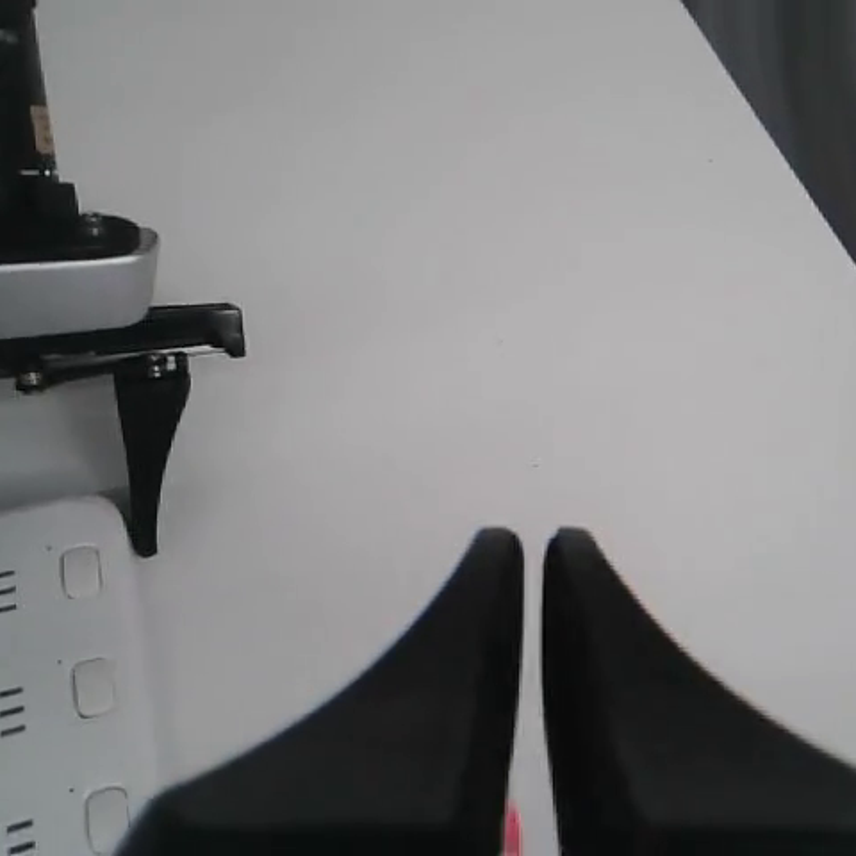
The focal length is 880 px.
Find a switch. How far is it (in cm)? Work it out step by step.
Pixel: (93, 685)
Opposite edges: (94, 660), (94, 717)
Apparent size = 717 − 660 = 57 px
Actual size ≈ 1.8 cm
Distance from the camera = focal length × actual size ÷ apparent size = 880 × 1.8 ÷ 57 = 27.8 cm
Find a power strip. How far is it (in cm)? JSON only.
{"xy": [54, 739], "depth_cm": 28.6}
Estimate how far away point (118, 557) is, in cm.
32.1
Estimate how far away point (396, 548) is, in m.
0.371
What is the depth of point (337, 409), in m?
0.398
